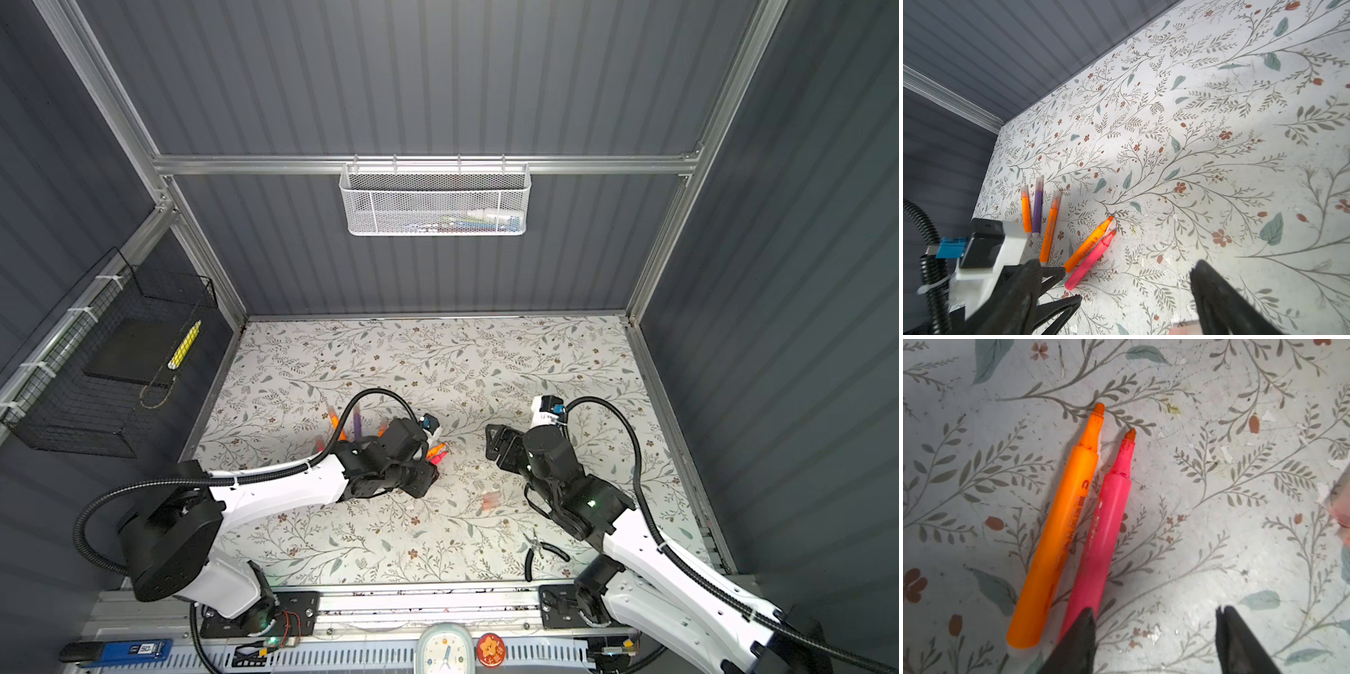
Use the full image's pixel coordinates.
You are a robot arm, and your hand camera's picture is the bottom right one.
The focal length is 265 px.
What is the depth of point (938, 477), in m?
0.138
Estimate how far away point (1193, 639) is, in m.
0.147
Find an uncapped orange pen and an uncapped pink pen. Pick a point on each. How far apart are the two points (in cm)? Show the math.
Uncapped orange pen: at (1060, 529), depth ≈ 13.1 cm
Uncapped pink pen: at (1106, 537), depth ≈ 13.5 cm
Gap across the image ≈ 2.2 cm
Depth gap = 13.5 − 13.1 = 0.4 cm
Distance = √(gap across the image² + depth gap²) = √(2.2² + 0.4²) = 2.2 cm
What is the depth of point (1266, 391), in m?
0.169
